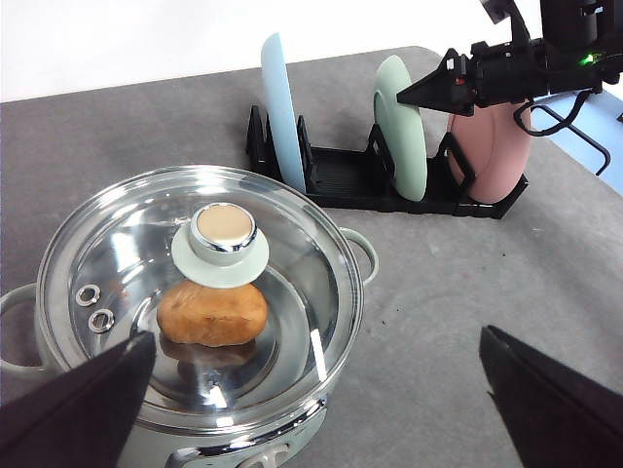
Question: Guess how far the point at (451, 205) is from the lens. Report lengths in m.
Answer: The point at (451, 205) sits about 0.676 m away.

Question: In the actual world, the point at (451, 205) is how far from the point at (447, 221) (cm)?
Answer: Just about 2.6 cm.

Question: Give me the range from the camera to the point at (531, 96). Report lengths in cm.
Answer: Roughly 46.7 cm.

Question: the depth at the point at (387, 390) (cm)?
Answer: It's about 47.0 cm away.

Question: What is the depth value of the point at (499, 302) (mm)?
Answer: Its depth is about 595 mm.

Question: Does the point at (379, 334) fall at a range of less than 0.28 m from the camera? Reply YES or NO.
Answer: NO

